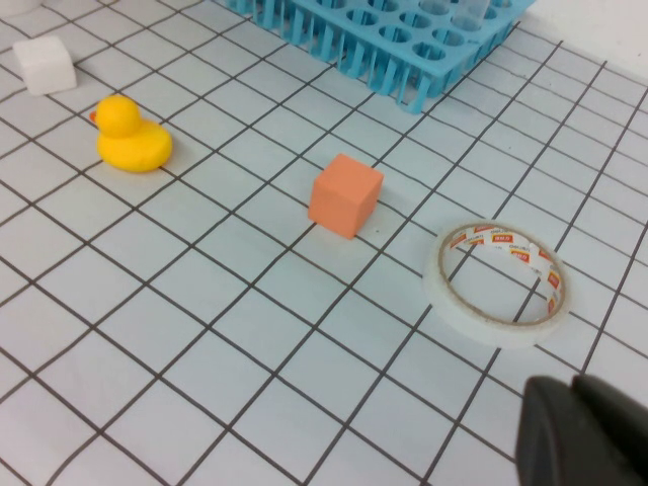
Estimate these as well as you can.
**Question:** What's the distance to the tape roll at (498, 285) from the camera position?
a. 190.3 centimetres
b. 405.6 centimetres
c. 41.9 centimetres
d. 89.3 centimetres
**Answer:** c. 41.9 centimetres

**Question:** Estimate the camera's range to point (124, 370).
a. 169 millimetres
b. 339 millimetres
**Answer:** b. 339 millimetres

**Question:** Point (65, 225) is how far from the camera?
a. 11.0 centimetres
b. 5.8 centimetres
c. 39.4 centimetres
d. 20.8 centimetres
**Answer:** c. 39.4 centimetres

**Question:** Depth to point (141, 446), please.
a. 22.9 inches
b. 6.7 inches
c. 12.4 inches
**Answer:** c. 12.4 inches

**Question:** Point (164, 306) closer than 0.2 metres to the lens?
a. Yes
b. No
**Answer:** b. No

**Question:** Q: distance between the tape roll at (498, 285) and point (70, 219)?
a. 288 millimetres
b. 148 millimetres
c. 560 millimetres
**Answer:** a. 288 millimetres

